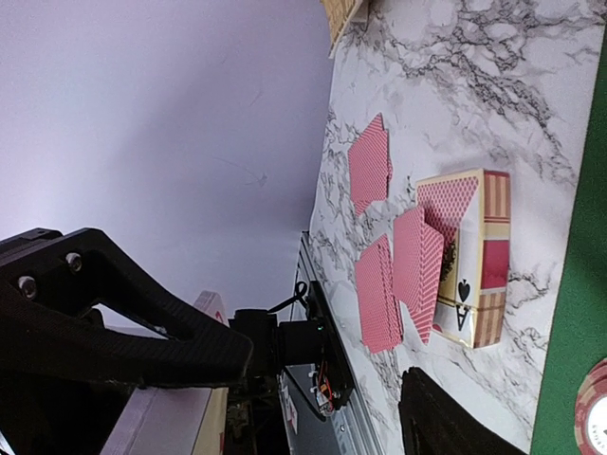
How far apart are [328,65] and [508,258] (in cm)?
40.7

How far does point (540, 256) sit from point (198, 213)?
0.508 m

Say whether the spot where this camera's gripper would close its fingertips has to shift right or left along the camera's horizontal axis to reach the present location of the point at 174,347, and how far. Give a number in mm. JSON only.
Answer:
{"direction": "left", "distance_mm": 30}

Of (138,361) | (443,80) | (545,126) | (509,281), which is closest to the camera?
(138,361)

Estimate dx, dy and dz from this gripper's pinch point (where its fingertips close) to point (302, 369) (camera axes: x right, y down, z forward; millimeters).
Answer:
(11, 211, 463)

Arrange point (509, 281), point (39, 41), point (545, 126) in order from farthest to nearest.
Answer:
point (39, 41), point (509, 281), point (545, 126)

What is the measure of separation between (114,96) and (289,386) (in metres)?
0.697

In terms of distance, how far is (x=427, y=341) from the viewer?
0.530 ft

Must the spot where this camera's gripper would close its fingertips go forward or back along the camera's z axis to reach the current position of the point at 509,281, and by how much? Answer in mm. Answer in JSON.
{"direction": "forward", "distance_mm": 47}

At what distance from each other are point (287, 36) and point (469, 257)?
0.411 meters

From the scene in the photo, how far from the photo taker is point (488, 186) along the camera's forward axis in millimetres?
139

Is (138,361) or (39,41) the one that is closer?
(138,361)

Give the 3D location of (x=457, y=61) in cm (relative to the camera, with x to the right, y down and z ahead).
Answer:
(10.4, -10.5, 17.4)

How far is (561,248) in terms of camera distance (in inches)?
4.29

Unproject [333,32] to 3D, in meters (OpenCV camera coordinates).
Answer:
(0.045, -0.226, 0.338)

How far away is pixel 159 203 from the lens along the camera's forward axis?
0.522 meters

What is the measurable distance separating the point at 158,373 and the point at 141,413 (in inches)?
0.51

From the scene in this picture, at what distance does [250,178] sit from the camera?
531 mm

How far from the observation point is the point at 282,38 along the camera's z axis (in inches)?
16.62

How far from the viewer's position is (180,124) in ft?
1.520

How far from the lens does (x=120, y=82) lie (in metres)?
0.409

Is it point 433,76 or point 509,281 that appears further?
point 433,76

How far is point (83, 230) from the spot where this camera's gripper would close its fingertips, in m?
0.093

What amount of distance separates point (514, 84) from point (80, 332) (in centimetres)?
20.2

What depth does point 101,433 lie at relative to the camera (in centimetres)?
9.9

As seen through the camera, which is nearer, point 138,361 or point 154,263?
point 138,361

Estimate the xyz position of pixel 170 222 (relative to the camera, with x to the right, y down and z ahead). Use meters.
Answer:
(-0.218, -0.005, 0.542)
